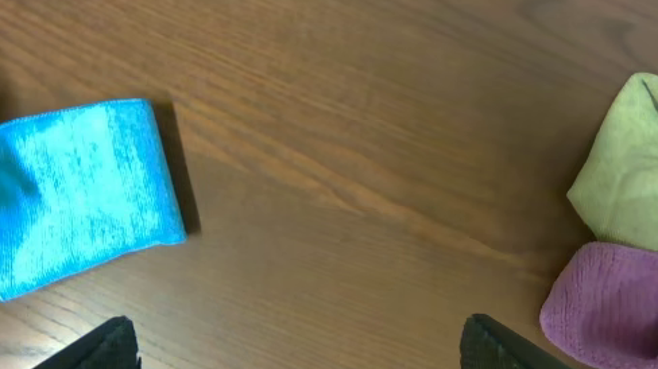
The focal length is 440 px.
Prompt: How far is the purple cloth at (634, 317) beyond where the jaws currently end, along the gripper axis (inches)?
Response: 8.0

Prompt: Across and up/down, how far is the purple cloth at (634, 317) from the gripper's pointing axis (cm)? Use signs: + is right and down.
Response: +27.3, +16.8

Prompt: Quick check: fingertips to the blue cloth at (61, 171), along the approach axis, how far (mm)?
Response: 222

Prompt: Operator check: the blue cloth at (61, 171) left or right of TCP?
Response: left

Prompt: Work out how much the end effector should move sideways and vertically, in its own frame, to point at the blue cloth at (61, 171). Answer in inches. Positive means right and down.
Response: -6.7, +2.0

